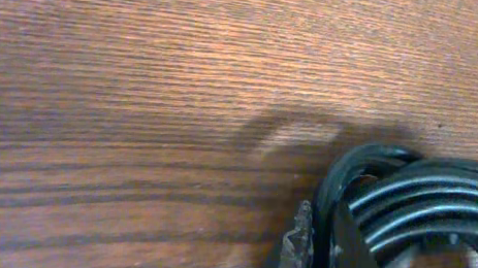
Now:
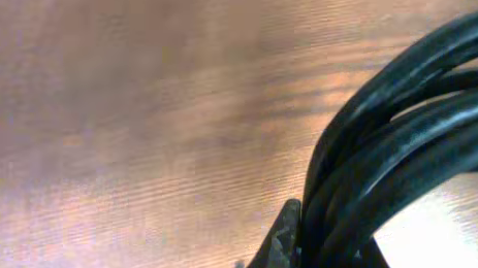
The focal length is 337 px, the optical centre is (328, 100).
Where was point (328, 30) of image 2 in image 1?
[166, 110]
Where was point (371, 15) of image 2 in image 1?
[252, 102]
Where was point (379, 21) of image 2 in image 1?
[264, 114]
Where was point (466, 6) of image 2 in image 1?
[402, 121]
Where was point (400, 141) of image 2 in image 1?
on the gripper
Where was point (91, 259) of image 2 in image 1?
out of view
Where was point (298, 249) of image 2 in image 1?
on the gripper
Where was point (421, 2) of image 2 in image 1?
[339, 100]
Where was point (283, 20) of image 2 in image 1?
[79, 71]
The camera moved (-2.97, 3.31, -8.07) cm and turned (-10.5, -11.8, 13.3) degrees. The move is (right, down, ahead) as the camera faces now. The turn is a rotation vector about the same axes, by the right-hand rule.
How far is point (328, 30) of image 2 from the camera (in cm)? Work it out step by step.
In image 1: (166, 110)
Lens distortion: small
Corrected for the turn = (166, 110) rotated by (10.5, 11.8, -13.3) degrees = (243, 77)
Disparity in x = 243 - 328 = -85 px
Pixels from centre = 243 - 328 = -85 px
Depth = (focal length · move right - pixels from centre · move ahead) / disparity = (337 · (-2.97) - (-85) · (-8.07)) / (-85) = (-1000.89 - 685.95) / (-85) = -1686.84 / (-85) = 19.8 cm
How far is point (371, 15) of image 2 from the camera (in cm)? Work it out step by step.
In image 1: (252, 102)
Lens distortion: small
Corrected for the turn = (252, 102) rotated by (10.5, 11.8, -13.3) degrees = (317, 50)
Disparity in x = 317 - 371 = -54 px
Pixels from centre = 317 - 328 = -11 px
Depth = (focal length · move right - pixels from centre · move ahead) / disparity = (337 · (-2.97) - (-11) · (-8.07)) / (-54) = (-1000.89 - 88.77) / (-54) = -1089.66 / (-54) = 20.2 cm
